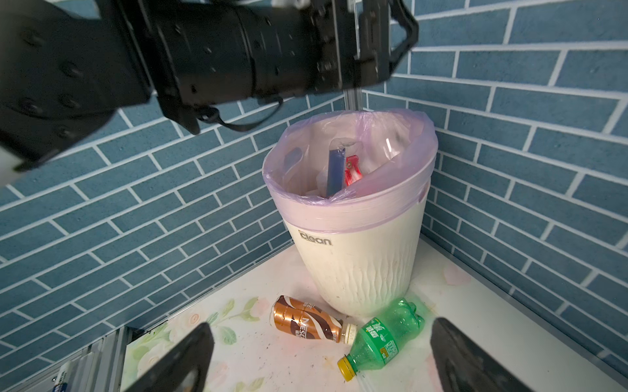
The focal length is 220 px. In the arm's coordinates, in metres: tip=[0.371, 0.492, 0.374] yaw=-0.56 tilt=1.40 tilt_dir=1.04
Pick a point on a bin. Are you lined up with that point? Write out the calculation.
Bin: pixel (353, 268)
Spot straight below the gripper: below the picture
Error right in the picture: about 0.025 m
Error up in the picture: about 0.169 m
Picture right, in the arm's axes = (cos(yaw), sin(yaw)) = (cos(-0.56), sin(-0.56)) = (0.847, -0.531)
Picture up, in the arm's axes = (-sin(yaw), cos(yaw)) = (0.531, 0.847)
Move = error right * picture right + error up * picture up = 0.025 * (0.847, -0.531) + 0.169 * (0.531, 0.847) = (0.111, 0.130) m
New position = tip + move = (0.371, 0.492) + (0.111, 0.130) = (0.482, 0.622) m
Length of the move = sqrt(0.111^2 + 0.130^2) = 0.171 m
Lined up (within 0.02 m)? 0.171 >= 0.02, so no
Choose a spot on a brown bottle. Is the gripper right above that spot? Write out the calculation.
Brown bottle: pixel (303, 320)
Spot straight below the gripper: below the picture
Error right in the picture: about -0.079 m
Error up in the picture: about 0.165 m
Picture right, in the arm's axes = (cos(yaw), sin(yaw)) = (cos(-0.56), sin(-0.56)) = (0.847, -0.531)
Picture up, in the arm's axes = (-sin(yaw), cos(yaw)) = (0.531, 0.847)
Move = error right * picture right + error up * picture up = -0.079 * (0.847, -0.531) + 0.165 * (0.531, 0.847) = (0.021, 0.182) m
New position = tip + move = (0.371, 0.492) + (0.021, 0.182) = (0.392, 0.674) m
Length of the move = sqrt(0.021^2 + 0.182^2) = 0.183 m
Lined up (within 0.02 m)? 0.183 >= 0.02, so no
